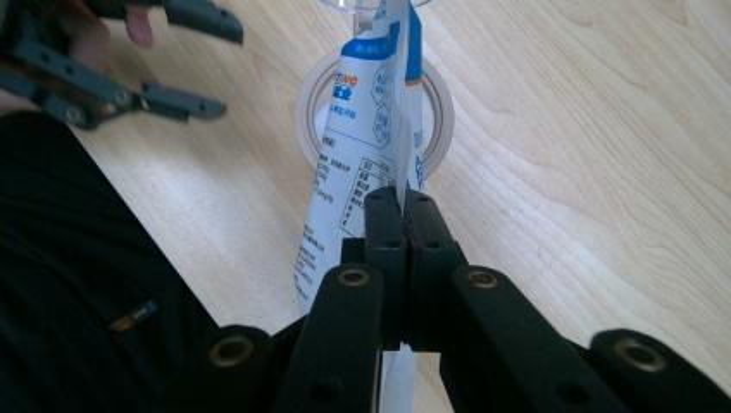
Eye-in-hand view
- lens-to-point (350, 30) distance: 28.3 centimeters
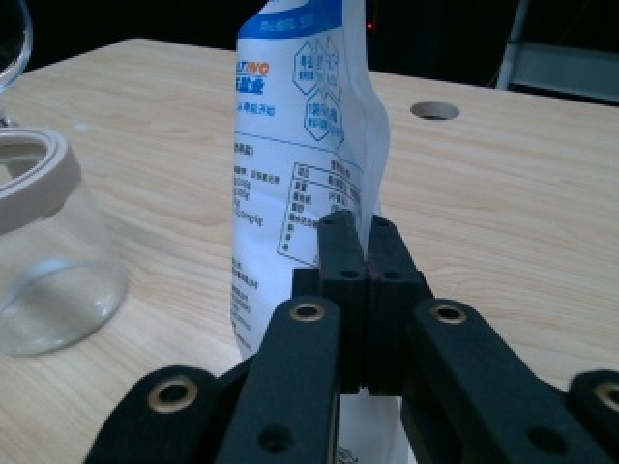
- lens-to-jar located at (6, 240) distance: 17.9 centimeters
